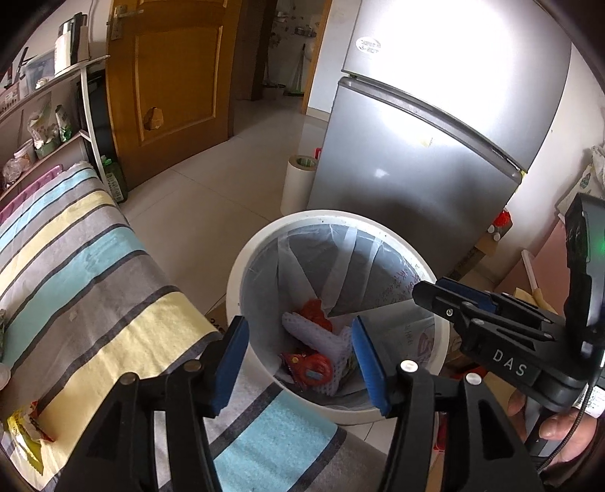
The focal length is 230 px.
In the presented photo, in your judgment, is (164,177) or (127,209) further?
(164,177)

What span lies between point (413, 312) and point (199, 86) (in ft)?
4.51

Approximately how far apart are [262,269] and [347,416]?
179 mm

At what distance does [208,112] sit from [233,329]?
1427mm

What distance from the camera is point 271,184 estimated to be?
1127 mm

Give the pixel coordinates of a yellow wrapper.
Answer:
(26, 424)

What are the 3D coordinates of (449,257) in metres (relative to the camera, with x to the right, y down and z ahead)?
(0.397, -0.008, 0.525)

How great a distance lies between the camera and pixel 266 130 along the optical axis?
5.272 ft

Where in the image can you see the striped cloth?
[94, 265]

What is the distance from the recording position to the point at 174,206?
2.992ft

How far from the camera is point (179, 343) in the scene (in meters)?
0.13

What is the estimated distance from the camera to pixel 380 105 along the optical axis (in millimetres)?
399

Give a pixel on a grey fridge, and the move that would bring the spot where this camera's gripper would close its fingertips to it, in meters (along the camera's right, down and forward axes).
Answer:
(415, 151), offset (0.254, -0.271, 0.291)

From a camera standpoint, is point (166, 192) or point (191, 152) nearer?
point (166, 192)

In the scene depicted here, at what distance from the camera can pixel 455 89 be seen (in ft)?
0.94

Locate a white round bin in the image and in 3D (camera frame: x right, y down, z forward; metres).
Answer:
[242,273], at (-0.053, 0.012, 0.213)

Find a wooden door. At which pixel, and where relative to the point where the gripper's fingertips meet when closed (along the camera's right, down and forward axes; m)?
(170, 87), offset (-0.630, -0.881, 0.641)

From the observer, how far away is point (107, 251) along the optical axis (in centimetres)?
15.4

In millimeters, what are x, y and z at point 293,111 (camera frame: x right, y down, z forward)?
(-61, -1565, 2095)

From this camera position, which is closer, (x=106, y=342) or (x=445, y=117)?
(x=106, y=342)

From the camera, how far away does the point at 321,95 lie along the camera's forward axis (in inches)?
73.71

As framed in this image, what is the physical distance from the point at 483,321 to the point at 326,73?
7.943ft

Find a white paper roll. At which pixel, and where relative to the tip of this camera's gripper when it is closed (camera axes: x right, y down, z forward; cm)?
(297, 182), offset (-0.7, -32.0, 68.8)
